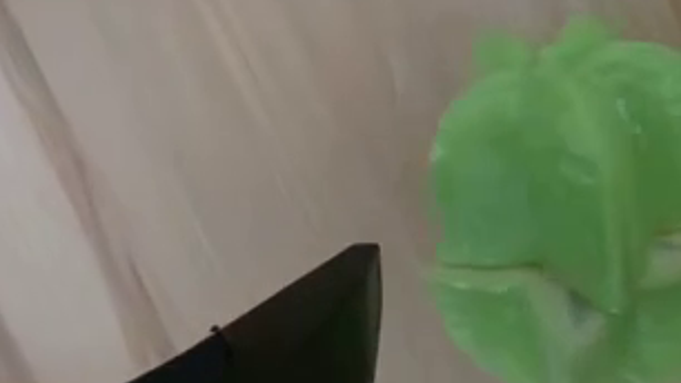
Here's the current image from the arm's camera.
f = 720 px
Along the viewing axis, the spot at pixel <90, 145> lies beyond the spot at pixel <568, 379> by 80 mm.
The spot at pixel <472, 14> is at a depth of 140 mm.
From the camera's viewpoint, the farther of the spot at pixel <185, 368> and the spot at pixel <599, 290> is the spot at pixel <599, 290>.
The distance between the lens and the spot at pixel <477, 261> is 110 mm.
The spot at pixel <74, 344> is at a depth of 205 mm.
The straight-line distance between the spot at pixel <185, 368> and the spot at pixel <599, 290> is 59 mm.
